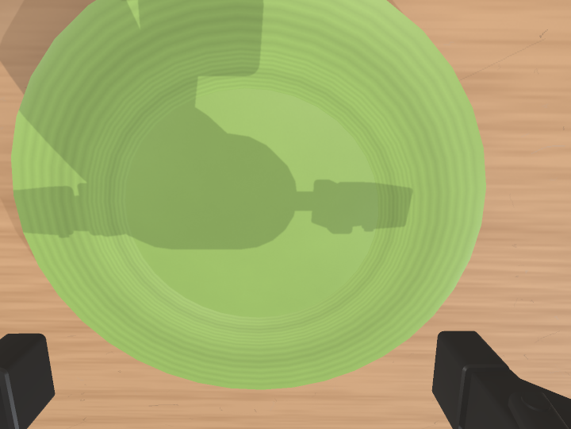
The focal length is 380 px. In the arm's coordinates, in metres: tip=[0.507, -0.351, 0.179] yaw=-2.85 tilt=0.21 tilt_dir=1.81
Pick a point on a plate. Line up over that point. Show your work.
Plate: at (249, 183)
Where the gripper would land: (264, 202)
Gap right in the picture ≈ -0.007 m
Gap up in the picture ≈ 0.011 m
Picture right, in the arm's axes = (cos(yaw), sin(yaw)) = (cos(-2.85), sin(-2.85)) = (-0.958, -0.287)
Picture up, in the arm's axes = (-sin(yaw), cos(yaw)) = (0.287, -0.958)
Move = gap right * picture right + gap up * picture up = -0.007 * (-0.958, -0.287) + 0.011 * (0.287, -0.958) = (0.010, -0.009) m
Target = tip + move = (0.507, -0.351) + (0.010, -0.009) = (0.517, -0.360) m
Length of the move = sqrt(0.010^2 + (-0.009)^2) = 0.013 m
Lined up already (within 0.02 m)? 0.013 < 0.02, so yes
